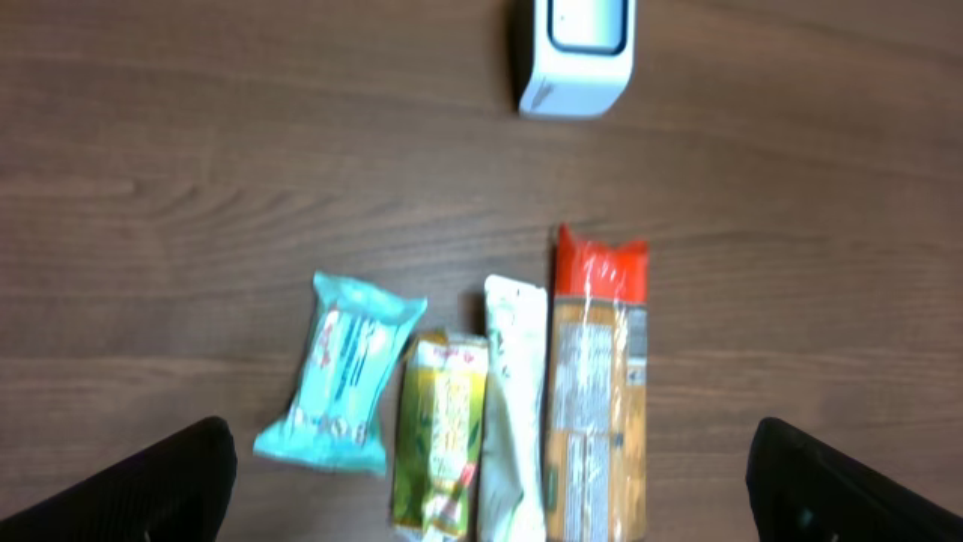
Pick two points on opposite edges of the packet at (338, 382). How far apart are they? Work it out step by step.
Actual size ≈ 13.0 cm
Opposite edges: (317, 467), (363, 282)
Apparent size = √((363 − 317)² + (467 − 282)²) = 191 px
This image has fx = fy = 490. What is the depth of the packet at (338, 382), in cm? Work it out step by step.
Distance from the camera = focal length × actual size / apparent size = 490 × 13.0 / 191 = 33.4 cm
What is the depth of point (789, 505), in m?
0.08
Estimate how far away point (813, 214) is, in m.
0.52
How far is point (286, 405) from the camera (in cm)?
34.4
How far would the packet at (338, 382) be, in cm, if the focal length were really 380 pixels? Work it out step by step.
Distance from the camera = focal length × actual size / apparent size = 380 × 13.0 / 191 = 25.9 cm
